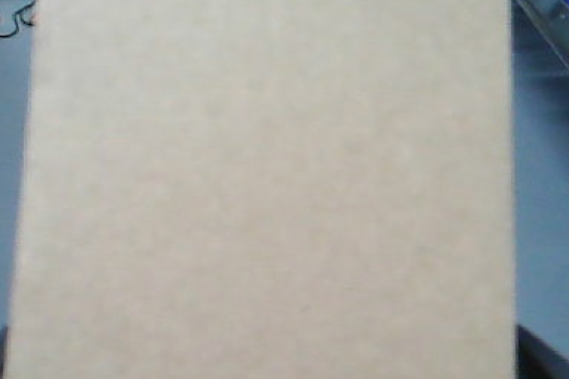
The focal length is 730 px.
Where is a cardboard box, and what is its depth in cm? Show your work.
Location: (266, 168)
Opposite edges: (23, 196), (513, 196)
Size in pixels = 513 - 23 = 490 px
Real size: about 5.0 cm
Depth = focal length * real size / size in pixels = 730 * 5.0 / 490 = 7.4 cm
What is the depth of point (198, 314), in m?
0.071
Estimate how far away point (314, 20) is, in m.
0.072
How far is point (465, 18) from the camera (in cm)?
8.0
